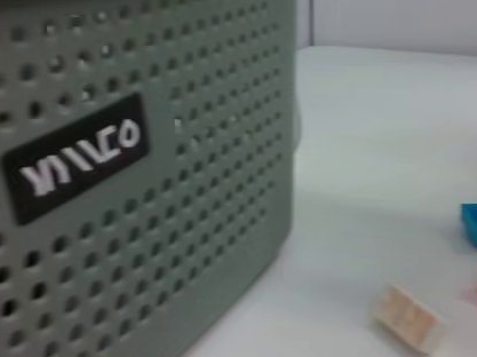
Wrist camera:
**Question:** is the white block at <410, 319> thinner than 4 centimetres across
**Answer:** Yes

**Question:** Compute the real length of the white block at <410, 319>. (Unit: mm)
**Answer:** 31

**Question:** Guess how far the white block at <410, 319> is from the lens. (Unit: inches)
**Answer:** 11.4

